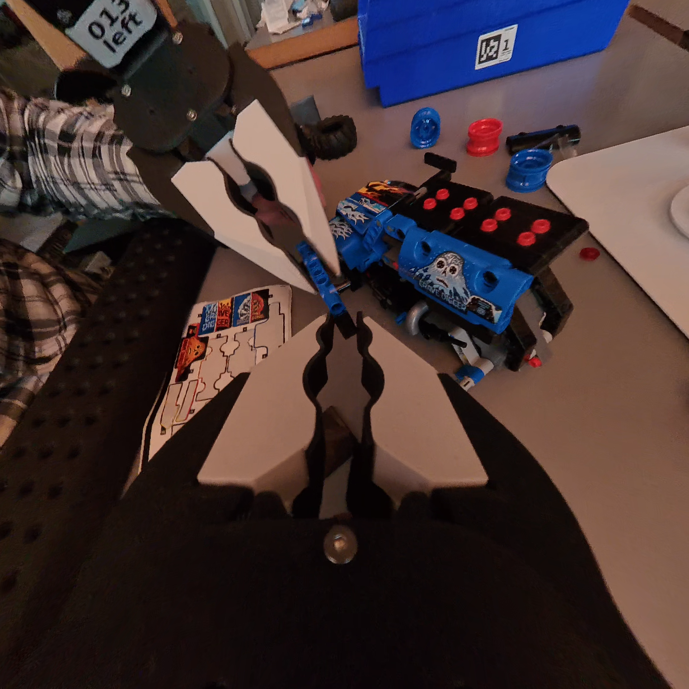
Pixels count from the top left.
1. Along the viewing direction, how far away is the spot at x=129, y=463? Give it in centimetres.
The depth is 19.4 centimetres.
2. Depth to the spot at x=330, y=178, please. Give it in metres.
The depth is 0.326 metres.
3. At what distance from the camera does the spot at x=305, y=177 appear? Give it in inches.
About 6.1 inches.
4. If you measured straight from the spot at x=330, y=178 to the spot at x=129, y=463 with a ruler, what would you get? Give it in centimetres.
They're about 32.5 centimetres apart.
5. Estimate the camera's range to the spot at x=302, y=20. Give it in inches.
It's 22.4 inches away.
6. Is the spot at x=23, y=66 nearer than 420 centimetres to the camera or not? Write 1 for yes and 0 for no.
1
